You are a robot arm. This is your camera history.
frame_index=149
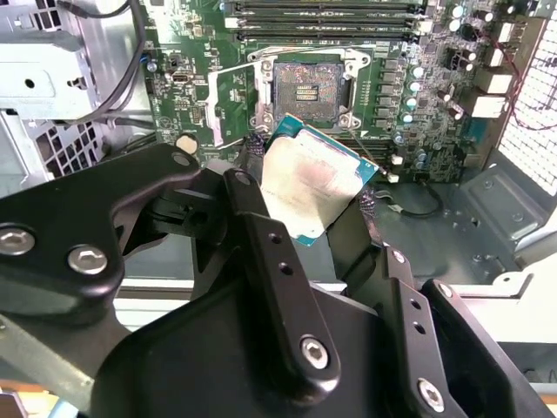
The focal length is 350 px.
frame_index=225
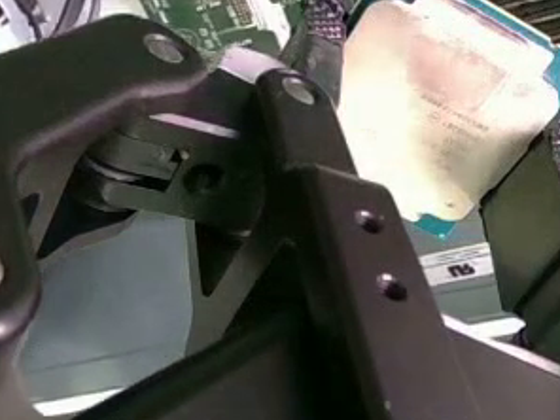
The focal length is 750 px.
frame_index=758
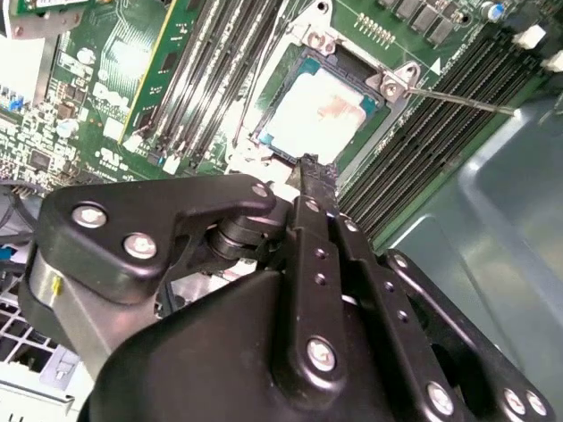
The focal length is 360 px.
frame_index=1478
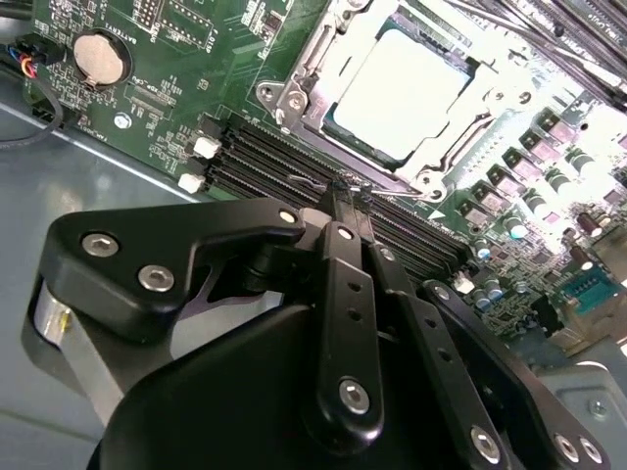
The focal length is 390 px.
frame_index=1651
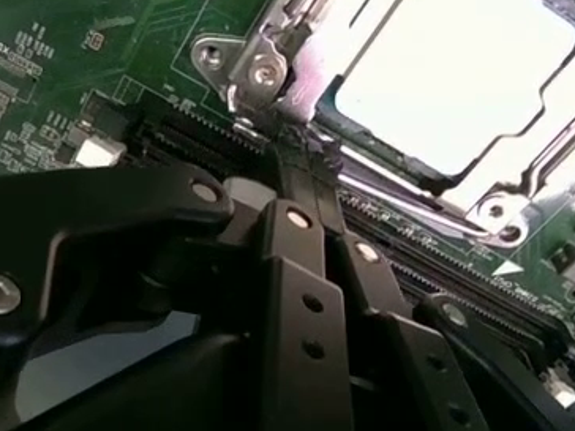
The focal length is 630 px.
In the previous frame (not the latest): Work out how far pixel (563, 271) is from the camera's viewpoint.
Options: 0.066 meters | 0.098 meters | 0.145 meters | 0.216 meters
0.216 meters
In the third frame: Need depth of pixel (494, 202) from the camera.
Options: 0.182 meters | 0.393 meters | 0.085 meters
0.182 meters
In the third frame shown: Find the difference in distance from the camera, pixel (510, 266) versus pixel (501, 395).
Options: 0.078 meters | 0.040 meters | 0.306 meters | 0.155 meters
0.078 meters
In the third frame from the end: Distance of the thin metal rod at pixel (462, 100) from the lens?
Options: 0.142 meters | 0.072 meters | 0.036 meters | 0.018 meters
0.142 meters
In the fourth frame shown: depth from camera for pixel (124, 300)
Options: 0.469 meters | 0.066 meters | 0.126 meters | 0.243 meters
0.066 meters
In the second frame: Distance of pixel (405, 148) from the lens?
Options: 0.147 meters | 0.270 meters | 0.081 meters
0.147 meters
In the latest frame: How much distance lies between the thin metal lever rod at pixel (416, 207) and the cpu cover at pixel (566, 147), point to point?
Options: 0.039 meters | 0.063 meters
0.039 meters
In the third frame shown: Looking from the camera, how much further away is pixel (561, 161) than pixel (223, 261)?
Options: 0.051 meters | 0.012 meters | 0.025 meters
0.051 meters
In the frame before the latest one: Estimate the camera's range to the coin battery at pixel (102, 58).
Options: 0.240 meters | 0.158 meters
0.158 meters
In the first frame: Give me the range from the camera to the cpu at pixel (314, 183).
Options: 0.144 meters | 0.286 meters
0.144 meters
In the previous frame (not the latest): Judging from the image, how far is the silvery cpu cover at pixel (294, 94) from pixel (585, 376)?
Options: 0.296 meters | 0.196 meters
0.196 meters
